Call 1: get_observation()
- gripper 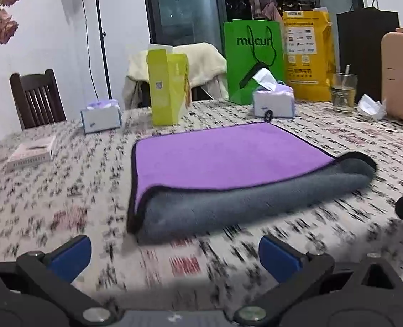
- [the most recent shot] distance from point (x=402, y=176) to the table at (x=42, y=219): 18.9in
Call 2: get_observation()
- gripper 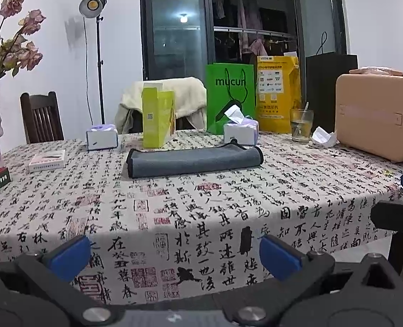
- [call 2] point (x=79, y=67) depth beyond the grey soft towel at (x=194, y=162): 52.7in
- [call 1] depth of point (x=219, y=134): 19.9in
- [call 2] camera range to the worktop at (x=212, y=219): 14.2in
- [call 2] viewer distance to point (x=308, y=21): 100.5in
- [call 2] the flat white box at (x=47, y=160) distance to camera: 23.8in
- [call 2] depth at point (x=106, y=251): 12.9in
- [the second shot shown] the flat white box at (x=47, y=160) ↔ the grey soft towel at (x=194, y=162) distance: 15.1in
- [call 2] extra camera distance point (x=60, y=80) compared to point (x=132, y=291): 48.4in
